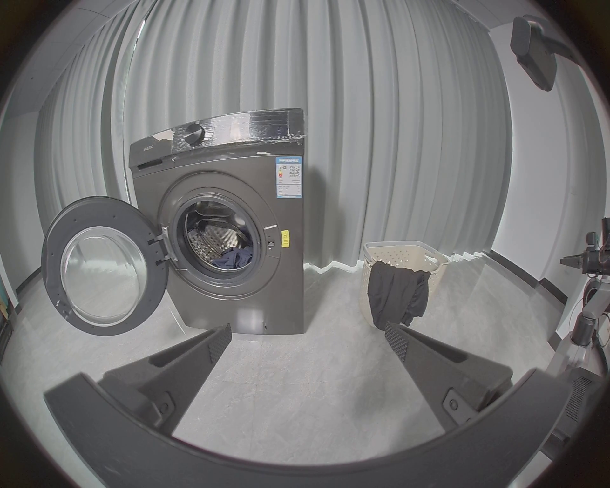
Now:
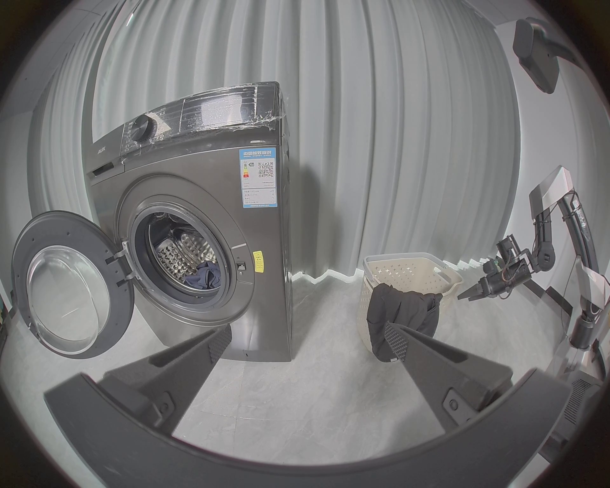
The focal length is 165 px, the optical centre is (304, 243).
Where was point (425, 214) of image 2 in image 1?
[419, 210]
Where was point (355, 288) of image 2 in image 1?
[357, 276]
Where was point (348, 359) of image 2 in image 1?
[352, 332]
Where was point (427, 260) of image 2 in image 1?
[420, 248]
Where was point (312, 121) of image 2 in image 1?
[318, 129]
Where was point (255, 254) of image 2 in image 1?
[283, 232]
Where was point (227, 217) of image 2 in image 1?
[263, 205]
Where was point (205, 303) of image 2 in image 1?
[234, 278]
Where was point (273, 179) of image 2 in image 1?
[299, 178]
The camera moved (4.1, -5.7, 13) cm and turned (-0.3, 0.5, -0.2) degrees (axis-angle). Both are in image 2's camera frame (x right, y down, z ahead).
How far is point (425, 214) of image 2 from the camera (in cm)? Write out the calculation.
Same point in image 1: (419, 210)
Lens distortion: too large to triangulate
Depth by eye ≈ 97.0 cm
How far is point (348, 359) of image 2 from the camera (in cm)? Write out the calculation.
Same point in image 1: (352, 332)
Lens distortion: too large to triangulate
Depth by eye ≈ 57.9 cm
